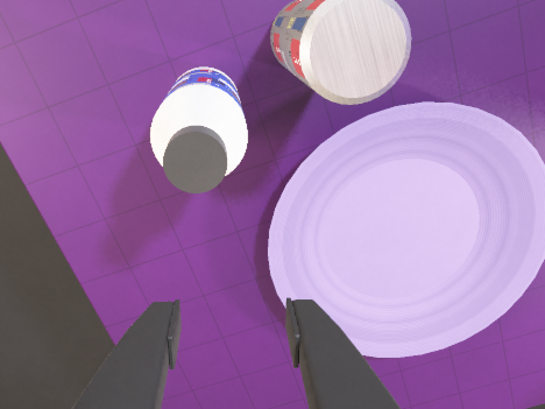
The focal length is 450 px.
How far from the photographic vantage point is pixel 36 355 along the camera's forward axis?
3.960 feet

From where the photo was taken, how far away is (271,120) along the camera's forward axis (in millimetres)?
354

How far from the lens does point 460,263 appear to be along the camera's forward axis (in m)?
0.422

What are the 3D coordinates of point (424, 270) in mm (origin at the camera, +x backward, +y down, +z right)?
(-421, 59, 136)

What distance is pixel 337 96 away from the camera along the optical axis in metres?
0.217

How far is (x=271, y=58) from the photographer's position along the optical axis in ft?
1.097

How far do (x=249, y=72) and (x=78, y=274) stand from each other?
23.3cm

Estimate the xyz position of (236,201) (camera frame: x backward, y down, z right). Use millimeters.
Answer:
(-378, -3, -31)

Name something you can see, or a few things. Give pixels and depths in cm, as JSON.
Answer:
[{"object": "plate", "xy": [413, 226], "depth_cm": 40.2}, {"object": "bottle", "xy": [196, 142], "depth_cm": 19.9}, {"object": "can", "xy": [344, 43], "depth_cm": 20.7}]

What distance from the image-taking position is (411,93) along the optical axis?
0.358m

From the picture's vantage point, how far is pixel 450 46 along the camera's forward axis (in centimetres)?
34.7

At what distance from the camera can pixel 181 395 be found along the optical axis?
456mm
